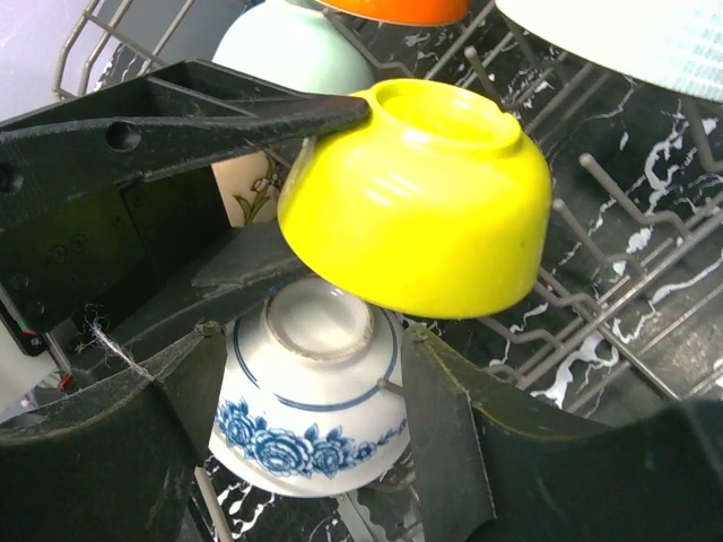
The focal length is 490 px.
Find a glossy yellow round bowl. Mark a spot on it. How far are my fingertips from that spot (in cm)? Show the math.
Where the fingertips would meet: pixel (309, 334), depth ≈ 14.9 cm
Glossy yellow round bowl: pixel (416, 200), depth ≈ 15.6 cm
Forward = object depth - fingertip depth = 15.6 - 14.9 = 0.7 cm
Right of the fingertips ≈ 3.4 cm
Down from the fingertips ≈ -4.2 cm
Distance = √(forward² + right² + down²) = √(0.7² + 3.4² + (-4.2)²) = 5.4 cm
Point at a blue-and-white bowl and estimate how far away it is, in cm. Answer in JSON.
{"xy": [308, 435], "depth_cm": 20.2}
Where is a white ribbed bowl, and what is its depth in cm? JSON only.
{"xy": [719, 50], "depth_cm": 15.0}
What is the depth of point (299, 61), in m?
0.287
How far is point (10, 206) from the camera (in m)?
0.129
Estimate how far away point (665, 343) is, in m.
0.253
